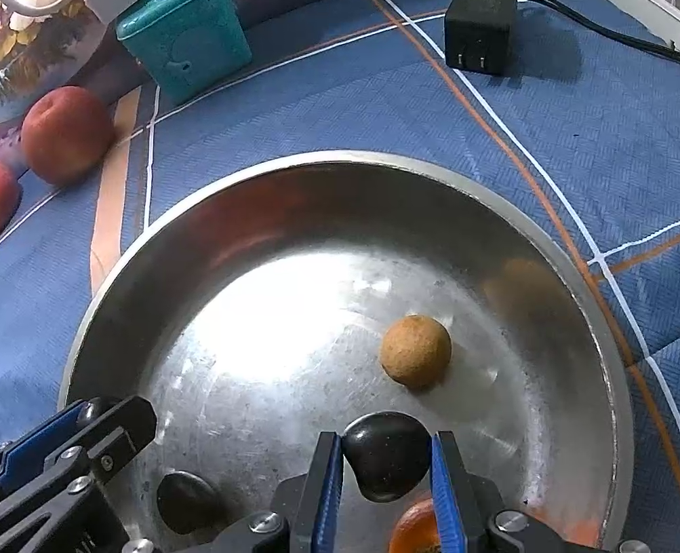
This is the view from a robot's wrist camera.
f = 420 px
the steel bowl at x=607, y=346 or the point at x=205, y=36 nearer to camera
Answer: The nearer one is the steel bowl at x=607, y=346.
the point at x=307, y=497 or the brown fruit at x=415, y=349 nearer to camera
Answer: The nearer one is the point at x=307, y=497.
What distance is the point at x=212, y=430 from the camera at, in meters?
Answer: Somewhere near 0.166 m.
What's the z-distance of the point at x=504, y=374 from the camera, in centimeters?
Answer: Close to 14.4 cm.
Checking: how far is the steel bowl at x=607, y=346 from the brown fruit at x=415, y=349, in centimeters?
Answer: About 6.5 cm apart.
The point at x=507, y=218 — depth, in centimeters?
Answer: The camera is 13.9 cm from the point at x=507, y=218.
